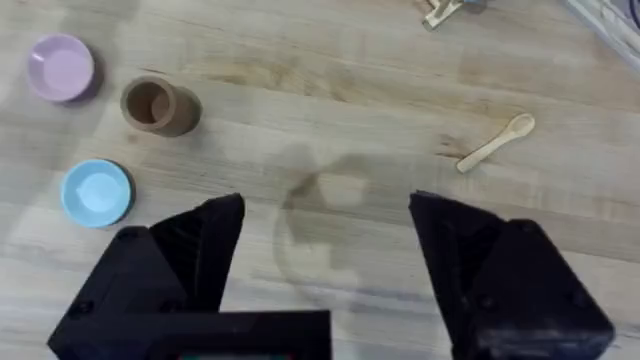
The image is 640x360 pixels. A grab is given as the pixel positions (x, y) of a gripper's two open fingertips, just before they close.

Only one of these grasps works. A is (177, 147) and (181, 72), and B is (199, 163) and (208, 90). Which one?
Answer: A

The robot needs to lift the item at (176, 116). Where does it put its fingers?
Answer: [[147, 141], [177, 77]]

